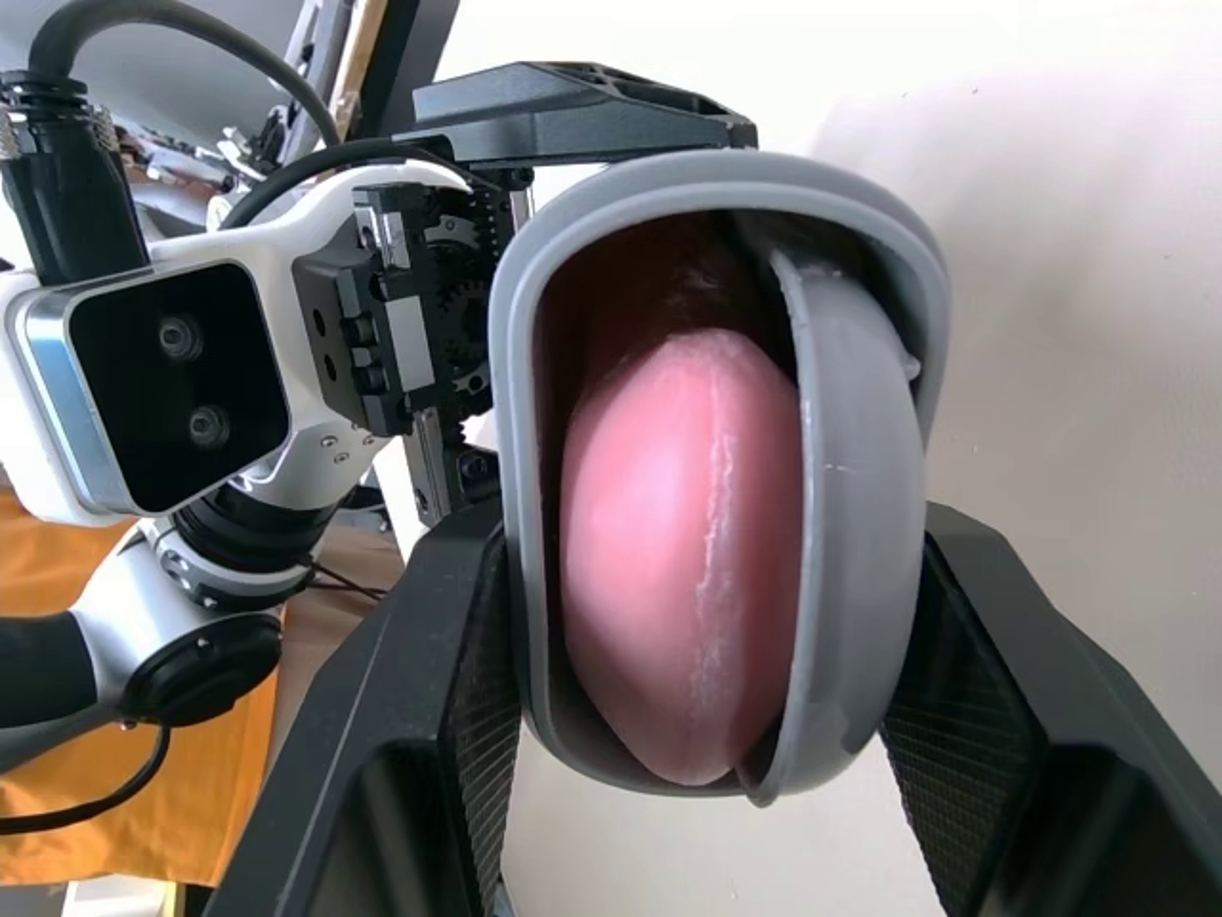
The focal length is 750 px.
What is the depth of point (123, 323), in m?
0.128
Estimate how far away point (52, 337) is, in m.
0.120
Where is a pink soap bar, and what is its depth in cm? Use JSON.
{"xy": [680, 501], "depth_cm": 6.0}
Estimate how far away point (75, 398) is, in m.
0.124
